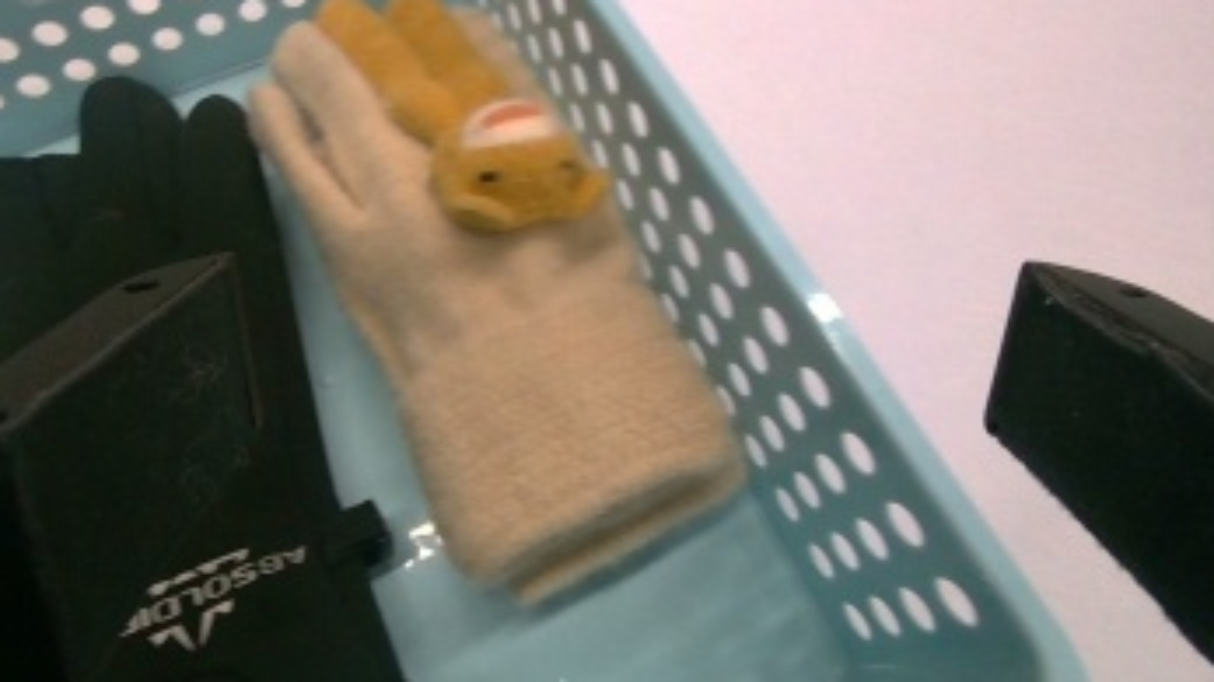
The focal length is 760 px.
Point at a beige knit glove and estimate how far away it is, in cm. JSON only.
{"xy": [565, 424], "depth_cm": 17.4}
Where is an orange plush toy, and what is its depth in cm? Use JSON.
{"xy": [516, 176], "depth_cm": 18.2}
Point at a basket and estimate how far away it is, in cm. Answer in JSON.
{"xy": [837, 610], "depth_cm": 18.3}
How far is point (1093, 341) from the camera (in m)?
0.07
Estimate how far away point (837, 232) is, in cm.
24.9
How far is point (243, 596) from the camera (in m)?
0.16
